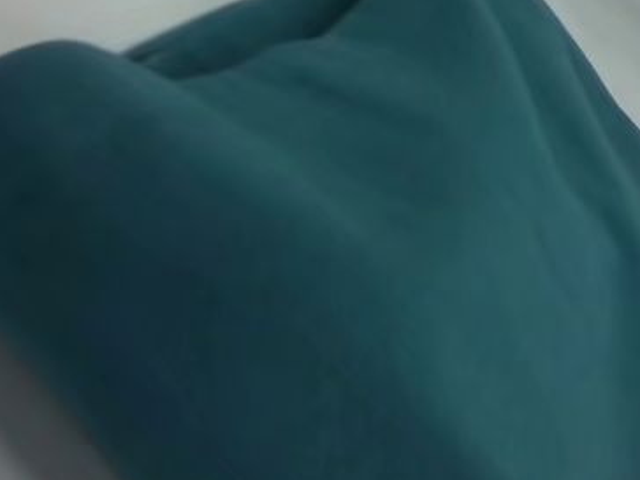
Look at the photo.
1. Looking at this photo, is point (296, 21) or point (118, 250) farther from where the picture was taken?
point (296, 21)
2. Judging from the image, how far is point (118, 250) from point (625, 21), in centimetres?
39.0
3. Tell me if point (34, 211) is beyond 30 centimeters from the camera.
no
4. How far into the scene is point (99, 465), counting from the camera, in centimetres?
20.1
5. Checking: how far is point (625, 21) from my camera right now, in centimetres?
51.6
